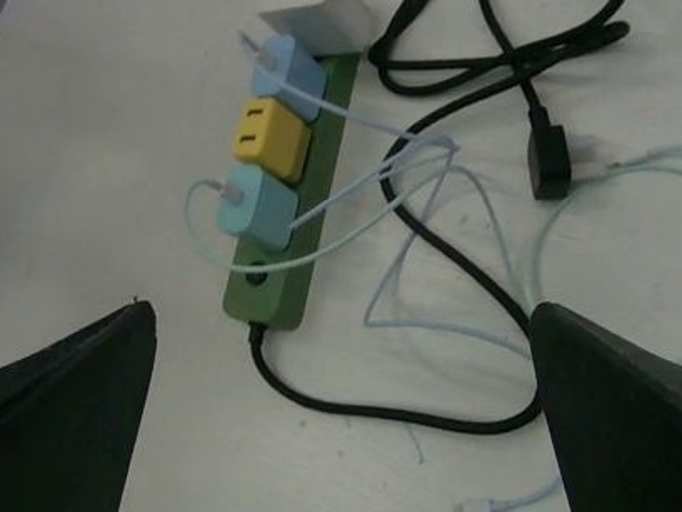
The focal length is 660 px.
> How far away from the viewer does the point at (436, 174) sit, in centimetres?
Its depth is about 40.8 centimetres.
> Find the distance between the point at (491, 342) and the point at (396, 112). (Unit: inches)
Around 6.7 inches.
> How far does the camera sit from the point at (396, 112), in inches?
It's roughly 17.4 inches from the lens.
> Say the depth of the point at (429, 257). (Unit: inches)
I'd say 15.7 inches.
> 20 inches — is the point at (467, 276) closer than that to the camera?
Yes.
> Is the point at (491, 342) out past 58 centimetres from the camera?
No.
